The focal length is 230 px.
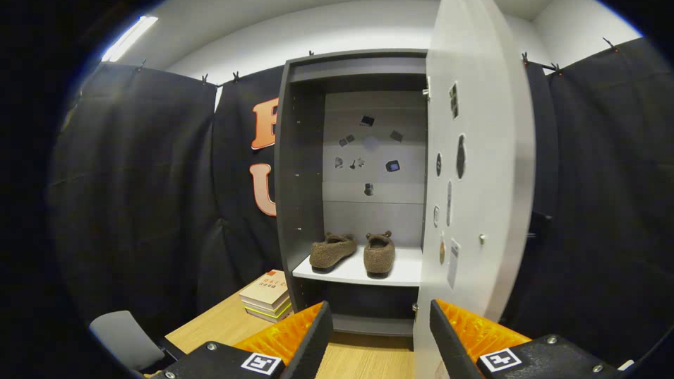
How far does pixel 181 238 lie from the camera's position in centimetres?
96.7

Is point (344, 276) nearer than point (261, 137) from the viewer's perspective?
Yes

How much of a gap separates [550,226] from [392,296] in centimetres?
78.6

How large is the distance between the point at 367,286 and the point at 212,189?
961 mm

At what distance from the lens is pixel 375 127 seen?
73.4cm

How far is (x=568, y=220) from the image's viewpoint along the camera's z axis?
595 mm

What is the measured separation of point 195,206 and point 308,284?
80.4cm

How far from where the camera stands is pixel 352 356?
47.8 centimetres

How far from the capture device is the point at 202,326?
576mm

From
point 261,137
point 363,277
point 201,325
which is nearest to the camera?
point 363,277

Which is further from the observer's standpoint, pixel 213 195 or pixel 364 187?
pixel 213 195

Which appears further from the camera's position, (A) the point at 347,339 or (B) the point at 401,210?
(B) the point at 401,210

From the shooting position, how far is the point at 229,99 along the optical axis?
1.149 meters

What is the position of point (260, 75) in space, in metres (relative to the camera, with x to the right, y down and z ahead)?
(-0.458, -0.730, 1.095)

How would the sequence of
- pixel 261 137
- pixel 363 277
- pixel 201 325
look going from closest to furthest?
1. pixel 363 277
2. pixel 201 325
3. pixel 261 137

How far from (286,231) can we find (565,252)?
1.102 m

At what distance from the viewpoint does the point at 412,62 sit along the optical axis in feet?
1.329

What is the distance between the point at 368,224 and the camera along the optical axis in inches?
29.87

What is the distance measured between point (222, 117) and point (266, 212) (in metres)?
0.684

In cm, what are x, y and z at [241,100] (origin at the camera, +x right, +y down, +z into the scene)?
(-55.2, -56.8, 112.4)

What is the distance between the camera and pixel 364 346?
51.2 cm

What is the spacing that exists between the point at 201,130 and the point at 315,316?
1321mm

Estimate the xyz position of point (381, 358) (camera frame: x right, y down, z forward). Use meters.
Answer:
(0.095, 0.520, 0.456)
